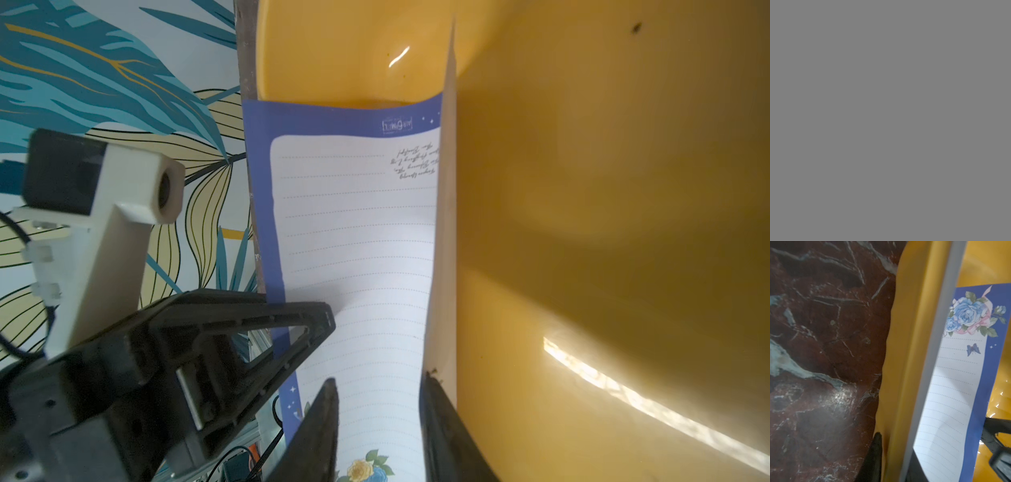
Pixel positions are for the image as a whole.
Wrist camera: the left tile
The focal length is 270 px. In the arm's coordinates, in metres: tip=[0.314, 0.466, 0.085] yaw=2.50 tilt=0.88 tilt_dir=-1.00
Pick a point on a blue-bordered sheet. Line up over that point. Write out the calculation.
Blue-bordered sheet: pixel (353, 249)
Spot straight below the gripper: (475, 329)
Error right in the picture ~ -0.063 m
Error up in the picture ~ 0.031 m
Picture right, in the arm's axes = (cos(yaw), sin(yaw)) = (cos(2.50), sin(2.50)) = (-0.801, 0.598)
Picture up, in the arm's axes = (-sin(yaw), cos(yaw)) = (-0.598, -0.801)
Move = error right * picture right + error up * picture up = -0.063 * (-0.801, 0.598) + 0.031 * (-0.598, -0.801) = (0.032, -0.063) m
Goal = tip + move = (0.314, 0.466) + (0.032, -0.063) = (0.346, 0.403) m
Distance to move = sqrt(0.032**2 + (-0.063)**2) = 0.071 m
Already lined up (within 0.02 m)? 0.071 >= 0.02, so no
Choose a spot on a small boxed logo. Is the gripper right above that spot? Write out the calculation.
Small boxed logo: pixel (398, 125)
Spot straight below the gripper: (475, 329)
Error right in the picture ~ -0.047 m
Error up in the picture ~ 0.095 m
Picture right, in the arm's axes = (cos(yaw), sin(yaw)) = (cos(2.50), sin(2.50)) = (-0.801, 0.598)
Picture up, in the arm's axes = (-sin(yaw), cos(yaw)) = (-0.598, -0.801)
Move = error right * picture right + error up * picture up = -0.047 * (-0.801, 0.598) + 0.095 * (-0.598, -0.801) = (-0.019, -0.104) m
Goal = tip + move = (0.314, 0.466) + (-0.019, -0.104) = (0.295, 0.362) m
Distance to move = sqrt((-0.019)**2 + (-0.104)**2) = 0.106 m
Lined up (within 0.02 m)? 0.106 >= 0.02, so no
